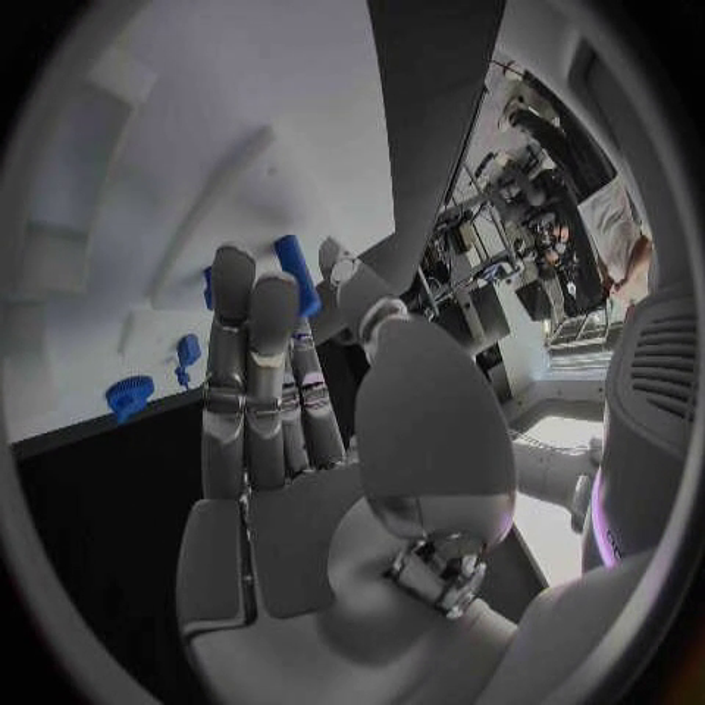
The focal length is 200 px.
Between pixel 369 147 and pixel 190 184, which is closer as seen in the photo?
pixel 190 184

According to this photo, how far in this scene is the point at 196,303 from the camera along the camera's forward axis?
0.124 metres

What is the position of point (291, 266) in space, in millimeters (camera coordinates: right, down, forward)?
(-35, -43, 118)

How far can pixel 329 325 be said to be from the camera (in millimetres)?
480

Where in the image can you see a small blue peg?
(294,273)

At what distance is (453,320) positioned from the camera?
111.4 centimetres

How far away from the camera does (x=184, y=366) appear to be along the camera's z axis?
0.144 meters

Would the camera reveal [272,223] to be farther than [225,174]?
Yes

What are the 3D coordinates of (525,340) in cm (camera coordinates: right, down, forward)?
(286.3, -14.6, 240.3)

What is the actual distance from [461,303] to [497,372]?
2564 mm

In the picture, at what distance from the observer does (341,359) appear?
10.251ft

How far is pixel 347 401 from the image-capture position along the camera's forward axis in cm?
277.3

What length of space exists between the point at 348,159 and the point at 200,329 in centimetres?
17.2

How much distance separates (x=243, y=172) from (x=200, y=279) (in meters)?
0.069

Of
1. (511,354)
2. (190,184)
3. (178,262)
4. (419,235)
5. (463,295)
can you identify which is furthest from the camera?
(511,354)

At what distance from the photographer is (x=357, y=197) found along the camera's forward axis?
5.05 inches

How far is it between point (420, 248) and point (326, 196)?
245 mm

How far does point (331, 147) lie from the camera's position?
0.082 m
